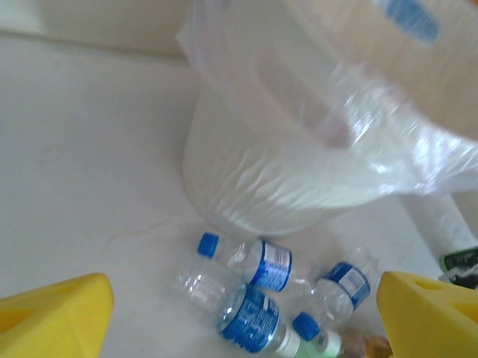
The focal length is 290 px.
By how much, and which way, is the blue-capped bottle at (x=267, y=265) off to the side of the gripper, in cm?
right by 3.1 cm
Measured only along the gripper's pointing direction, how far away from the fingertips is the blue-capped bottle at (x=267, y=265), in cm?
20.3 cm
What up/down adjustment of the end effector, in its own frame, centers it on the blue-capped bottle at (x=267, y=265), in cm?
down by 17.4 cm
